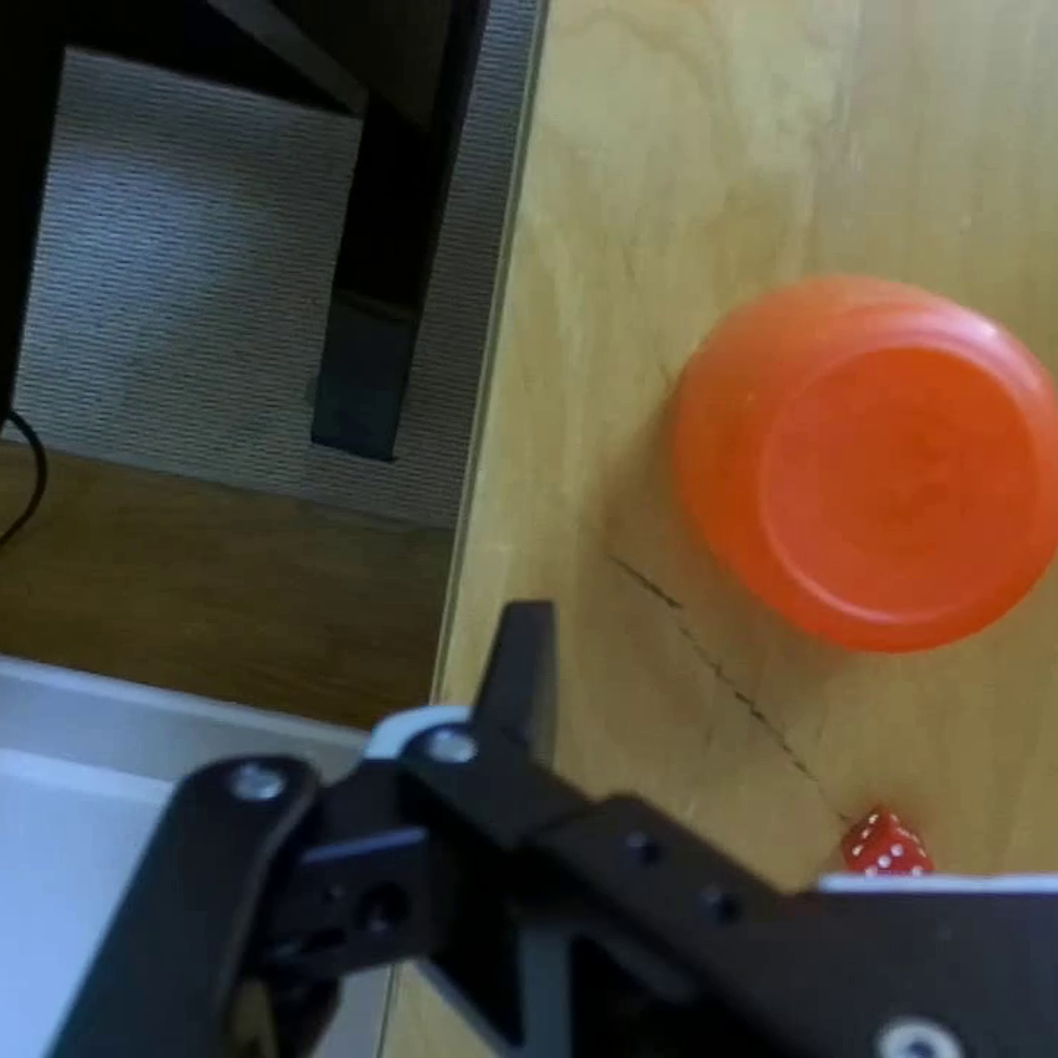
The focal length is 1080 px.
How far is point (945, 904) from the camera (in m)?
0.09
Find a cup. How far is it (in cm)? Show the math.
Pixel: (910, 478)
Edge pixels: (789, 623), (950, 301)
Apparent size = √((950 − 789)² + (623 − 301)²) = 360 px
Real size ≈ 5.6 cm
Depth = focal length × real size / apparent size = 1080 × 5.6 / 360 = 16.8 cm
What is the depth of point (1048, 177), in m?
0.24
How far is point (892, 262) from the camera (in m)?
0.24
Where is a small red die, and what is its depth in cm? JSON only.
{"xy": [885, 844], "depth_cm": 26.1}
